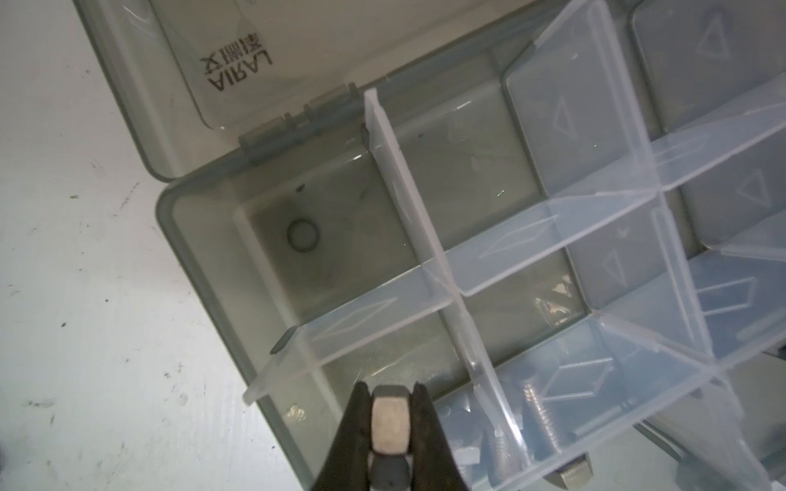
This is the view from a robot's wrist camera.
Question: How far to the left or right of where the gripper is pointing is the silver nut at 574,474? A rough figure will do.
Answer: right by 9 cm

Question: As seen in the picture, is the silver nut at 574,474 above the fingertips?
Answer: no

